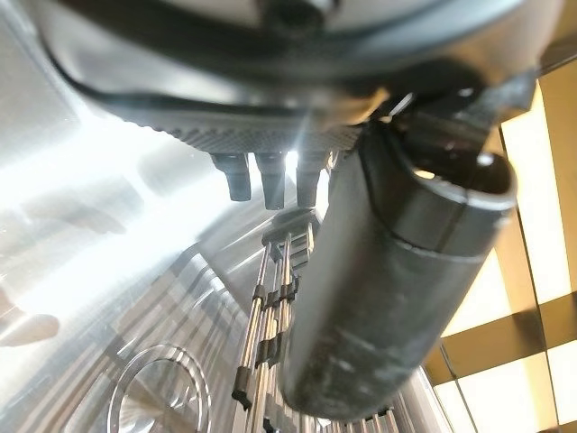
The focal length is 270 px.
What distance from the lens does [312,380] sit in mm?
69

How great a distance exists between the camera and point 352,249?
52 millimetres

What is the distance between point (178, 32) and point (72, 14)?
1.5cm

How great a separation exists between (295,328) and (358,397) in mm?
22

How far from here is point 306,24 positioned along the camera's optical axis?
4.1 cm

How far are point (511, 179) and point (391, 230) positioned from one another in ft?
0.07

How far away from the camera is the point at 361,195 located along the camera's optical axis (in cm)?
5.0

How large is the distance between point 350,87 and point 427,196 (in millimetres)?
24

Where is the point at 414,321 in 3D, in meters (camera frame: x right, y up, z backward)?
(0.022, -0.018, -0.052)

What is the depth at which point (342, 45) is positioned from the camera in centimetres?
4.3

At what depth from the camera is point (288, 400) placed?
0.264 ft

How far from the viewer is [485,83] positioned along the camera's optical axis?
0.149 ft

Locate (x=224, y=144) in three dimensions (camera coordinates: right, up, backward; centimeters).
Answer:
(-2.2, 2.4, -7.9)

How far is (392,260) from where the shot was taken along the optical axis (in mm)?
48

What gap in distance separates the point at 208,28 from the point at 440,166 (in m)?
0.04

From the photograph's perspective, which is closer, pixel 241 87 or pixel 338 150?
pixel 241 87

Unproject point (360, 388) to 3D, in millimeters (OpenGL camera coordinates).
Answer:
(14, -37, -65)

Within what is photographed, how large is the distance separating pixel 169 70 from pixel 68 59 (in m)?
0.02

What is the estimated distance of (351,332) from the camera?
0.187 feet

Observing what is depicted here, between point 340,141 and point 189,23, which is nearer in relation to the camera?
point 189,23

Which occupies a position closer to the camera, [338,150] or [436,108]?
[436,108]
